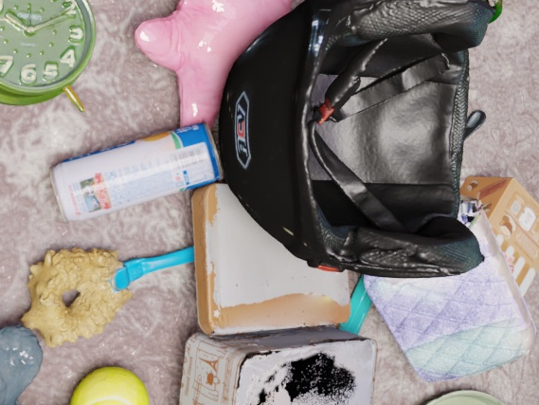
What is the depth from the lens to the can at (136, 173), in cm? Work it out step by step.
Opposite edges: (55, 196), (215, 149)
Physical size across the line of sight ≈ 14.0 cm
Apparent size = √((215 - 55)² + (196 - 149)²) = 167 px
Focal length ≈ 870 px
Depth = focal length · physical size / apparent size = 870 · 14.0 / 167 = 72.9 cm
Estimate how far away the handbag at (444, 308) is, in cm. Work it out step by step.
Opposite edges: (461, 201), (531, 342)
Physical size across the line of sight ≈ 15.9 cm
Apparent size = √((531 - 461)² + (342 - 201)²) = 157 px
Depth = focal length · physical size / apparent size = 870 · 15.9 / 157 = 88.1 cm
